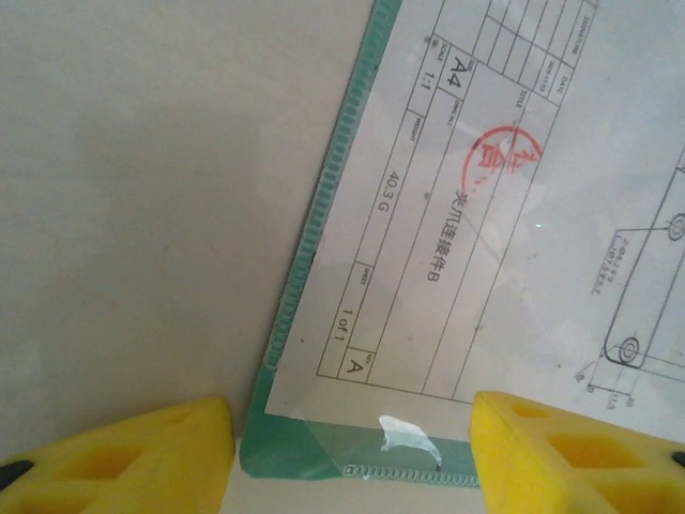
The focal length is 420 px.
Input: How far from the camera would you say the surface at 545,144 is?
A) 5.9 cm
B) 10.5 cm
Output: B
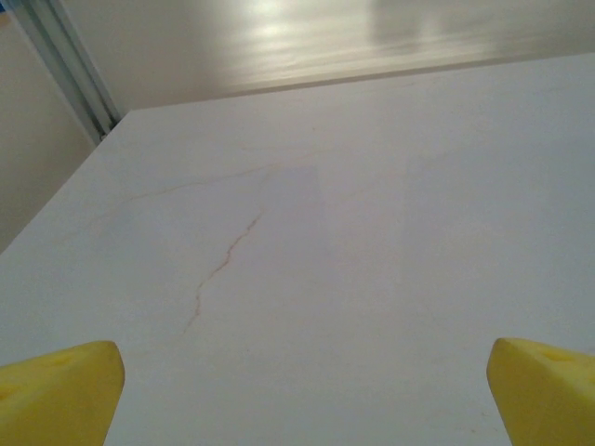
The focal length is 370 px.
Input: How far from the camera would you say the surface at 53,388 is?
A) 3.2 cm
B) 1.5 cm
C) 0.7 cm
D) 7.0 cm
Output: D
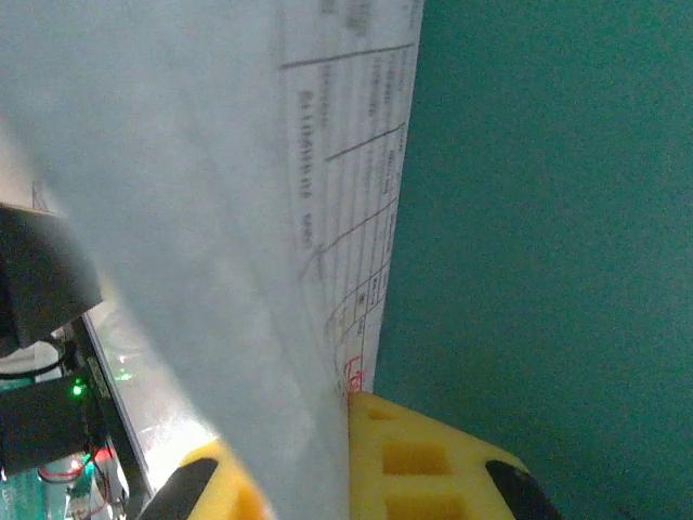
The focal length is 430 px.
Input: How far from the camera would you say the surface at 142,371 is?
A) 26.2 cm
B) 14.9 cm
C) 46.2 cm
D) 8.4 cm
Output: A
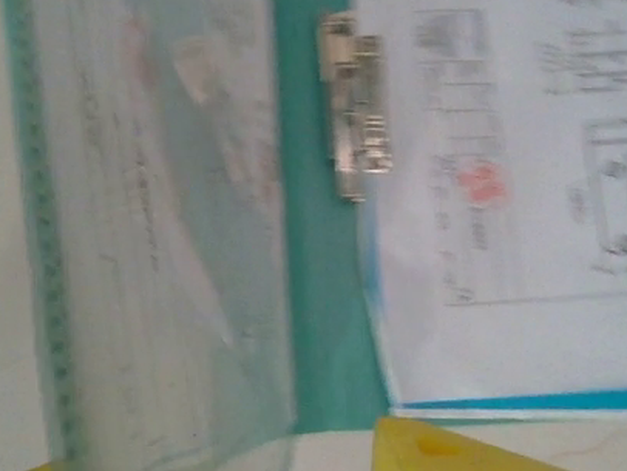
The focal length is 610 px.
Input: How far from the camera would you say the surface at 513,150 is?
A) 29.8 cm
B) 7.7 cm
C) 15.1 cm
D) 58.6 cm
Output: A
